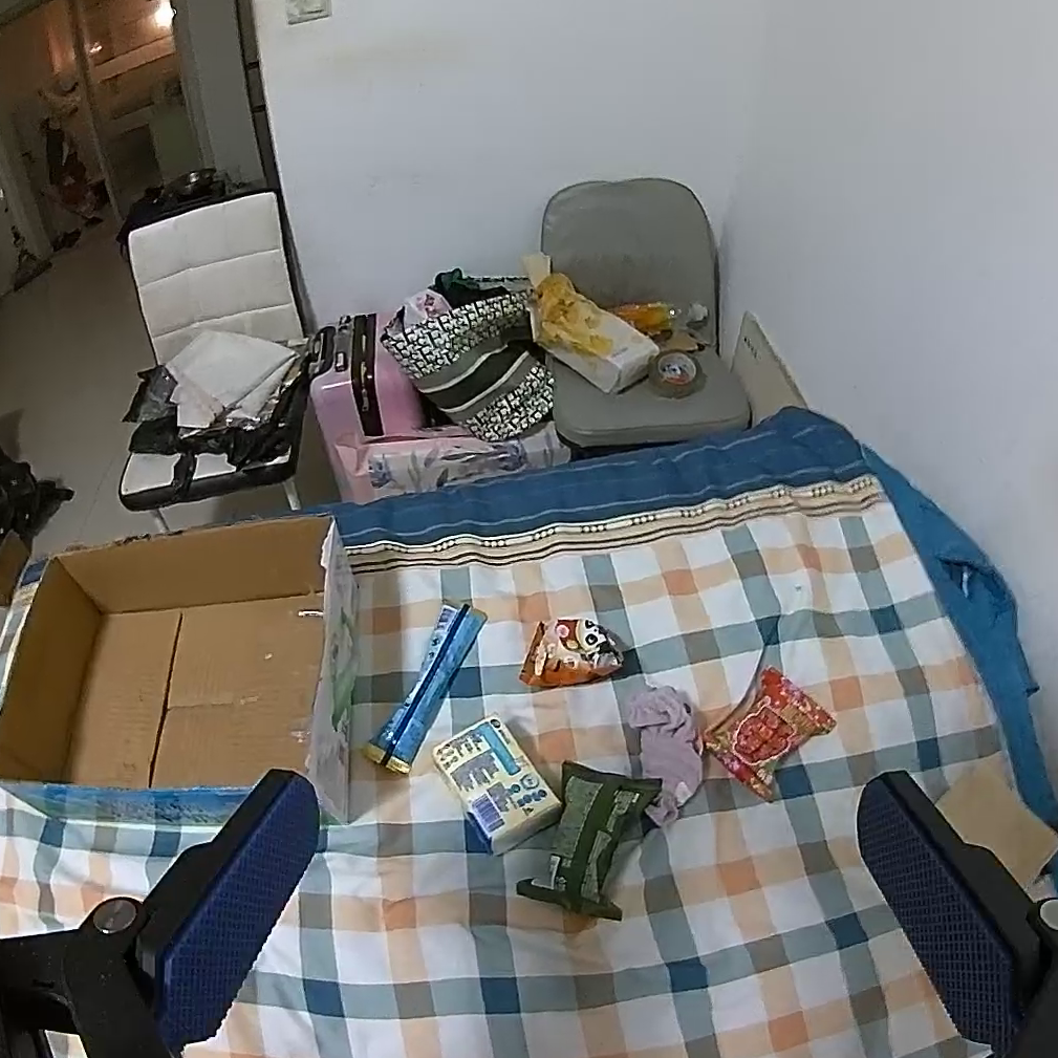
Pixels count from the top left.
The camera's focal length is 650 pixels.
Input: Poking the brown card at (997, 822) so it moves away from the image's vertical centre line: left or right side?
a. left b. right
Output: a
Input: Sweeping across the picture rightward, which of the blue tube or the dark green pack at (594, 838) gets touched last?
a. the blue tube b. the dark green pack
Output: b
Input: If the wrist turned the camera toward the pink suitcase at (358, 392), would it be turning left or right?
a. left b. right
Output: a
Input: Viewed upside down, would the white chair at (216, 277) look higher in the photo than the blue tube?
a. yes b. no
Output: b
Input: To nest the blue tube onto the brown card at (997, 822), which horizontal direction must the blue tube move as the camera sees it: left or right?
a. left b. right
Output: b
